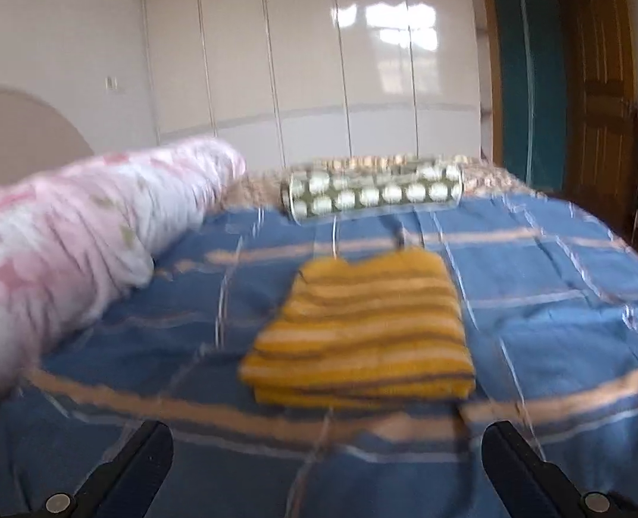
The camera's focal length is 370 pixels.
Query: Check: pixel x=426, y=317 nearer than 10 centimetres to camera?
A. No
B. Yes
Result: A
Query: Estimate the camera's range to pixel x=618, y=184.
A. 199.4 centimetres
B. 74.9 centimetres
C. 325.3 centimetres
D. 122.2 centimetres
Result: A
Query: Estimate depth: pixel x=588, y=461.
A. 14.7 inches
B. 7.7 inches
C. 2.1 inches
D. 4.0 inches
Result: B
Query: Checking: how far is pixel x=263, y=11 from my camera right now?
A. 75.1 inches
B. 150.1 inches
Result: A
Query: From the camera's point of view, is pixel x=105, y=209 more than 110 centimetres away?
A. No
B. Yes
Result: A
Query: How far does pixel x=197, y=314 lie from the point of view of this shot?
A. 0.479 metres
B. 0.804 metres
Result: A
